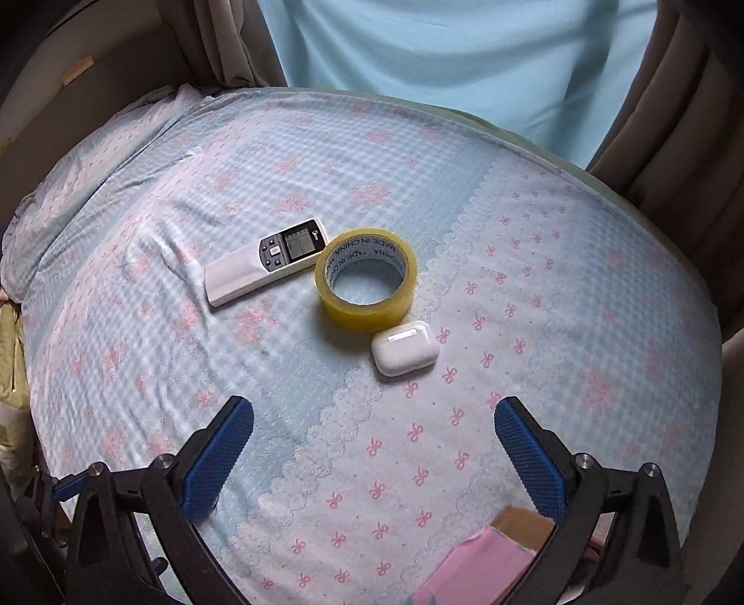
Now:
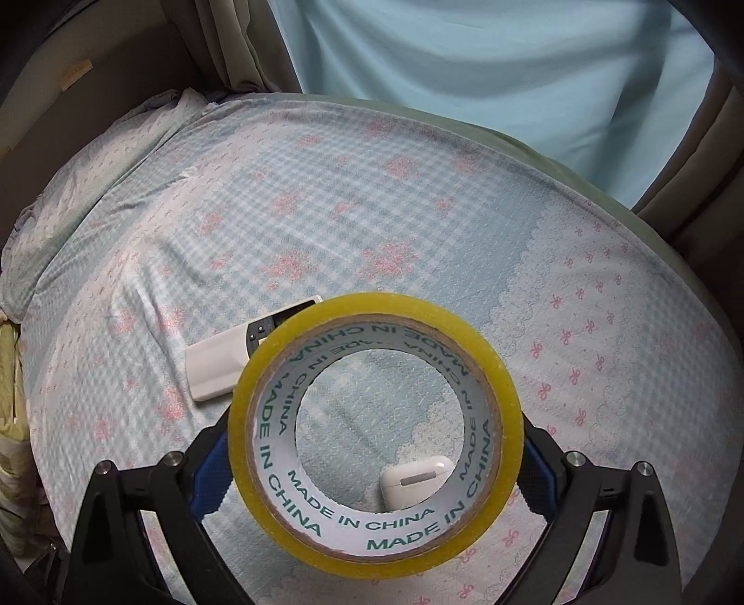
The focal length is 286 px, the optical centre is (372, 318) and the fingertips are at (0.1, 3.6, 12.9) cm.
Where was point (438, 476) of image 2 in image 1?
[418, 333]
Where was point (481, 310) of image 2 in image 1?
[443, 224]
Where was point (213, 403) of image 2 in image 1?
[228, 306]
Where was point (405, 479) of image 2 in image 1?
[391, 336]
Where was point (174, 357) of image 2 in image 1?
[192, 277]
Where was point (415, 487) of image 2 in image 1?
[399, 341]
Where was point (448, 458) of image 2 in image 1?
[426, 322]
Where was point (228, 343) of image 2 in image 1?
[244, 254]
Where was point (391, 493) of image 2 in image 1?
[380, 348]
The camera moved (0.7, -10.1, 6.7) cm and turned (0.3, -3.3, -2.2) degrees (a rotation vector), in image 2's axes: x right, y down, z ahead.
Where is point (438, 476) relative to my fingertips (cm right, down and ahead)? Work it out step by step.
Match in image 1: (418, 333)
Lens distortion: too large to triangulate
Depth by eye ~ 18.4 cm
Right of the camera ~ 4.8 cm
Down from the camera ~ 11.7 cm
Offset = (right, down, depth) - fingertips = (4.8, 11.7, 18.4) - (0.1, 3.6, 12.9) = (4.7, 8.1, 5.5) cm
Is that point where the fingertips would close? no
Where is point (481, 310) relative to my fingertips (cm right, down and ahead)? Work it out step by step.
Match in image 1: (443, 224)
Lens distortion: too large to triangulate
Depth by eye ~ 25.3 cm
Right of the camera ~ 10.1 cm
Down from the camera ~ -0.8 cm
Offset = (right, down, depth) - fingertips = (10.1, -0.8, 25.3) - (0.1, 3.6, 12.9) = (10.0, -4.4, 12.4) cm
Is that point where the fingertips would close? no
